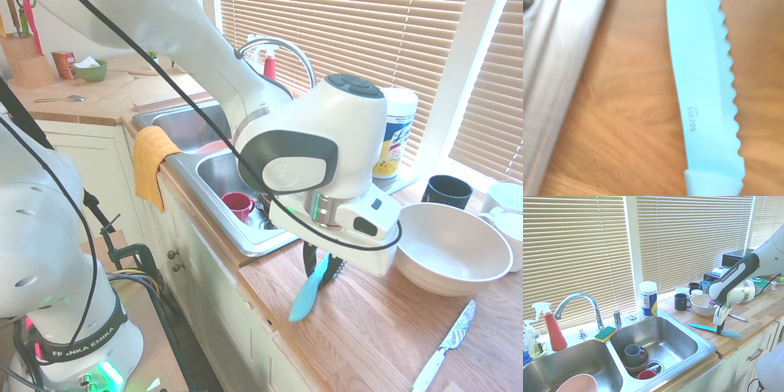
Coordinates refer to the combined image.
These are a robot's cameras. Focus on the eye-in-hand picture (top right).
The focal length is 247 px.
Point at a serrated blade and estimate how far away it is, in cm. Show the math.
Pixel: (706, 94)
Edge pixels: (678, 100), (736, 94)
Span in pixels = sqrt((736 - 678)**2 + (100 - 94)**2) = 58 px
Actual span ~ 3.7 cm
Distance = focal length * actual span / span in pixels = 247 * 3.7 / 58 = 15.8 cm
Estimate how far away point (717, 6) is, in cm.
16.3
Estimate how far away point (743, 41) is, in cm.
16.6
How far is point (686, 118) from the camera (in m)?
0.154
